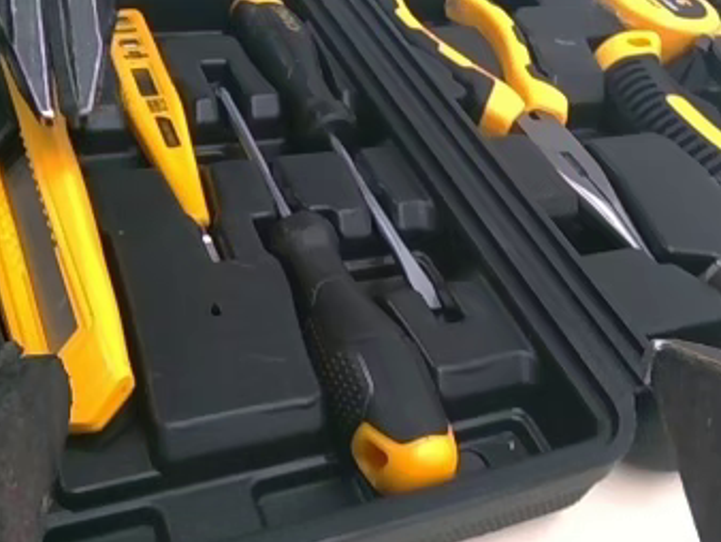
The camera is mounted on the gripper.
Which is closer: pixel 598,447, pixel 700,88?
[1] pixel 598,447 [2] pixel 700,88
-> 1
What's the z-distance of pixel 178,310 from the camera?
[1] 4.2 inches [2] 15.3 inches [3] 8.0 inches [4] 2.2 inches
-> 3
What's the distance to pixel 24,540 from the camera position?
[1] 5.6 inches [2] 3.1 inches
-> 2
